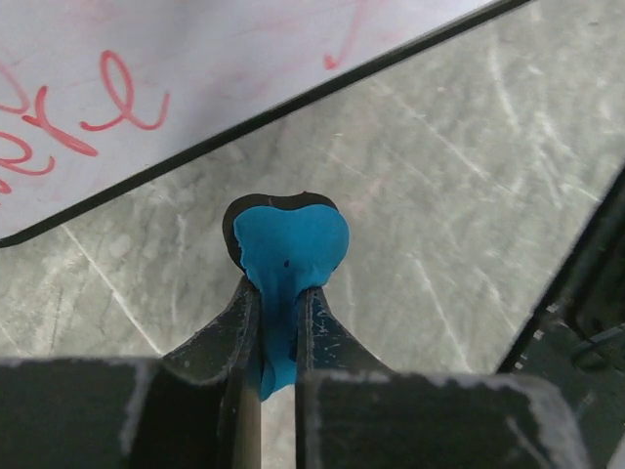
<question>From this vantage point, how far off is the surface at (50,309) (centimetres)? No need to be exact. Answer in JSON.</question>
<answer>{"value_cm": 16}</answer>
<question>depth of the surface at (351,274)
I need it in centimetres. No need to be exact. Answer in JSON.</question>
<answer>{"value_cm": 21}</answer>
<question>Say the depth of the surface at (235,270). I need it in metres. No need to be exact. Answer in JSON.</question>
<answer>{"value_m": 0.19}</answer>
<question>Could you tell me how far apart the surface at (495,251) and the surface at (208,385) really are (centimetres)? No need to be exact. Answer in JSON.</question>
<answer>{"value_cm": 22}</answer>
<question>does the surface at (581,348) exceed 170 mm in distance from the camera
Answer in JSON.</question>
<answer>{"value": true}</answer>
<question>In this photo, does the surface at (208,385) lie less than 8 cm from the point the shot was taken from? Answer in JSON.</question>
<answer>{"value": true}</answer>
